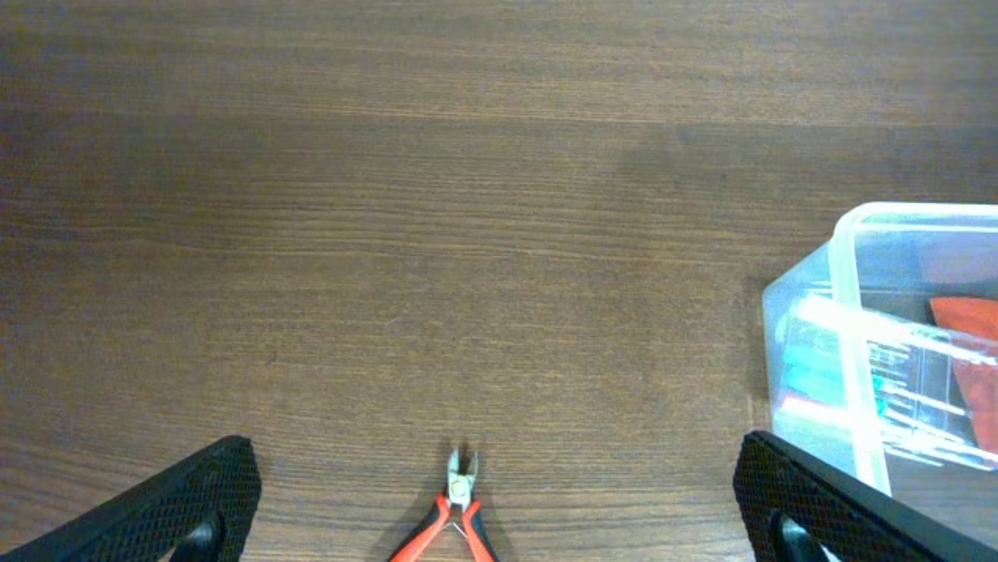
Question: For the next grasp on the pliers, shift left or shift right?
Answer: left

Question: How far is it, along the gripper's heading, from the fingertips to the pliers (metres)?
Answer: 0.127

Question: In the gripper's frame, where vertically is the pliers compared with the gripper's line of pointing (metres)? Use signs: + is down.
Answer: 0.156

